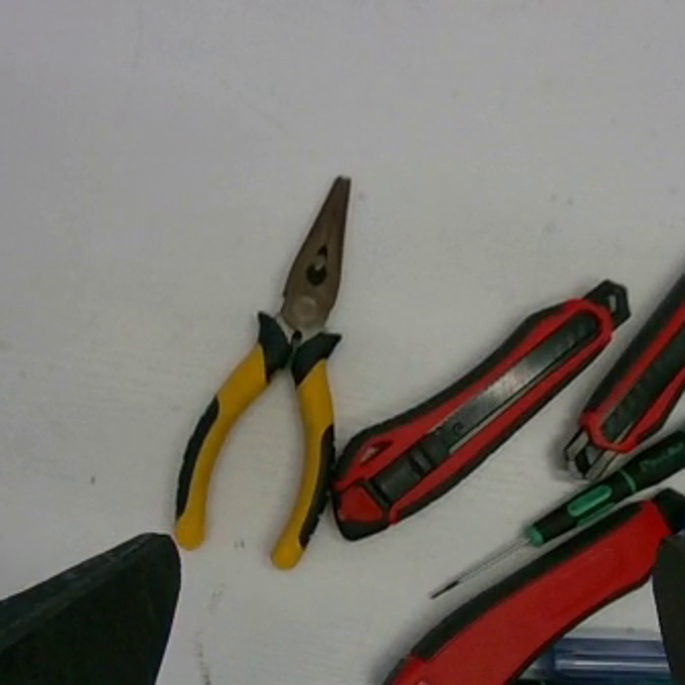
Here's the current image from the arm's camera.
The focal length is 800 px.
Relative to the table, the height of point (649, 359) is 17 millimeters.
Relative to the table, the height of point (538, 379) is 17 millimeters.
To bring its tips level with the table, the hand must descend 181 millimeters.
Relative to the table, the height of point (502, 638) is 19 millimeters.
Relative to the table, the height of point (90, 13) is 0 millimeters.
